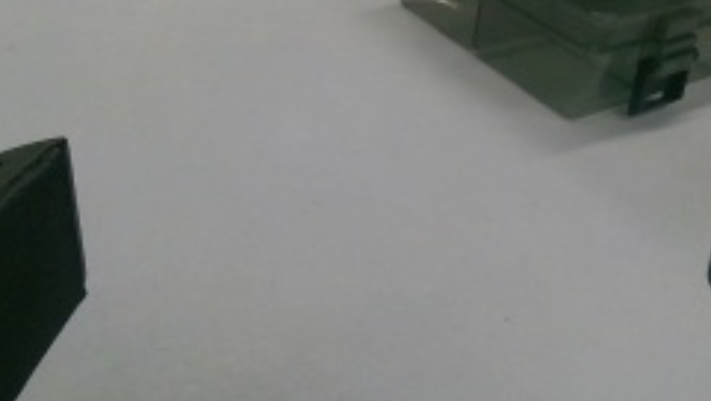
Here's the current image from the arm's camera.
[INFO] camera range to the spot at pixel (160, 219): 201 mm
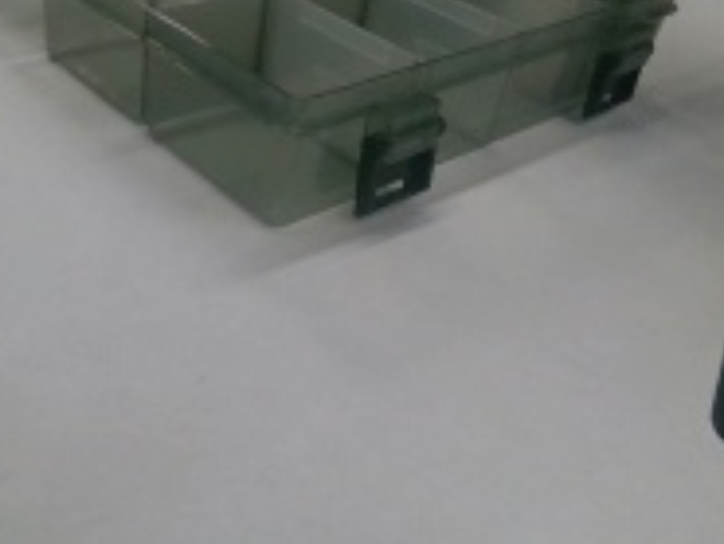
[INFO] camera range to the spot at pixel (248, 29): 267 mm
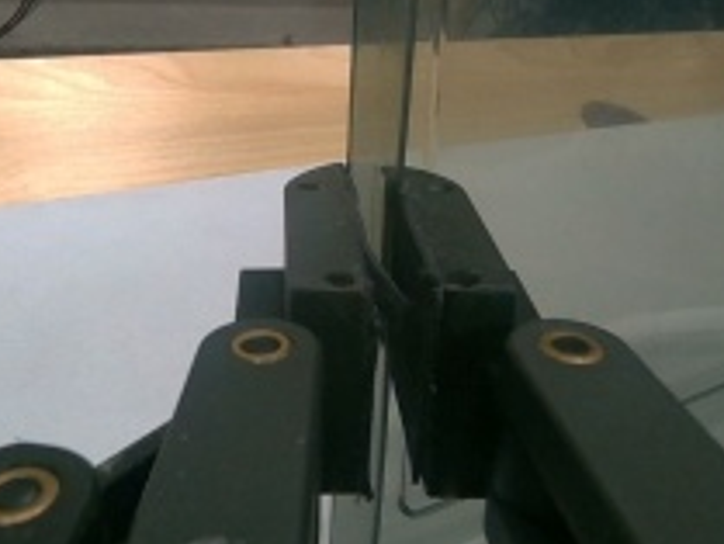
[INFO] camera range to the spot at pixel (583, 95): 173 mm
